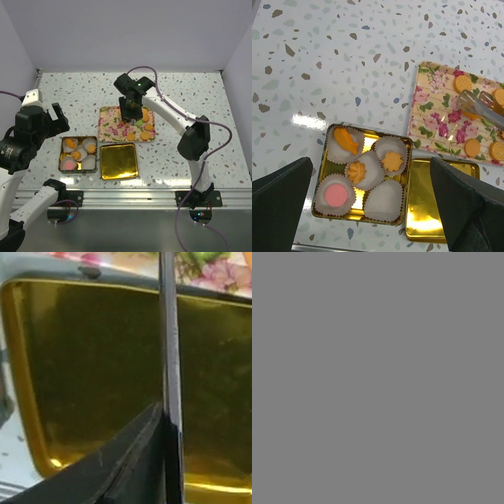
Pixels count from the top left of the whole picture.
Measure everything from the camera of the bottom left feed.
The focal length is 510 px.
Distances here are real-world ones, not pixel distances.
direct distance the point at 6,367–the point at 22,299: 6 centimetres
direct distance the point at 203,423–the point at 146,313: 9 centimetres
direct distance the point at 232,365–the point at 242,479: 10 centimetres
